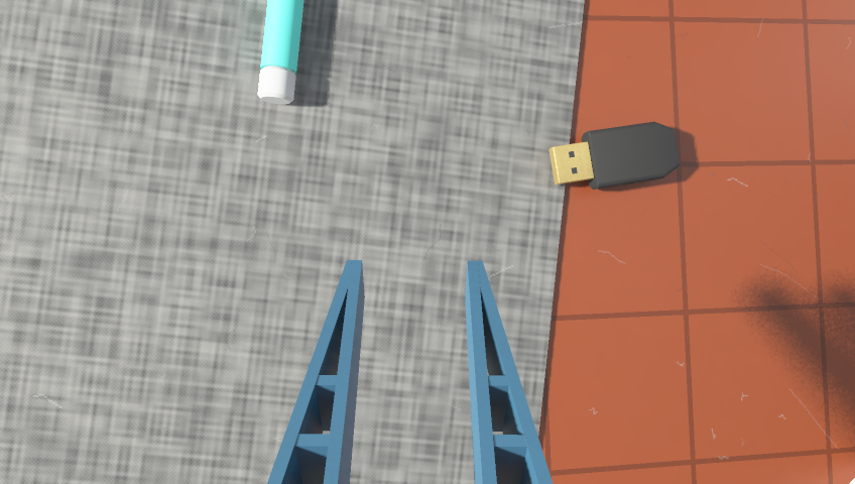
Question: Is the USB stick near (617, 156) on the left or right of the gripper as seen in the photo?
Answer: Right.

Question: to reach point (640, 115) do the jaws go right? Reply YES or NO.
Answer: YES.

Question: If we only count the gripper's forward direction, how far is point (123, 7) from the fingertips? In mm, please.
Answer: Roughly 119 mm.

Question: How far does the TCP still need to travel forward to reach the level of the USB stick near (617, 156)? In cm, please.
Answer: Roughly 9.9 cm.

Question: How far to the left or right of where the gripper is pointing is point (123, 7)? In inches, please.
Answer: Left 3.5 in.

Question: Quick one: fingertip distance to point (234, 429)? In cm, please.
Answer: Roughly 11.7 cm.

